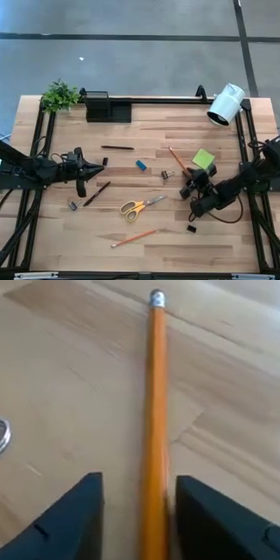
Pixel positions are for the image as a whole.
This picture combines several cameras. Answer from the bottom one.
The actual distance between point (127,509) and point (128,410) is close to 3.4 cm.
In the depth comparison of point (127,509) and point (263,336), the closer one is point (127,509).
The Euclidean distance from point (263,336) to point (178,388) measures 5.7 cm.
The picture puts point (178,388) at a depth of 13.0 cm.
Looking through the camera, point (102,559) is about 8.5 cm away.
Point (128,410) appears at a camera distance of 11.9 cm.
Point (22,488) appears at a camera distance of 9.0 cm.
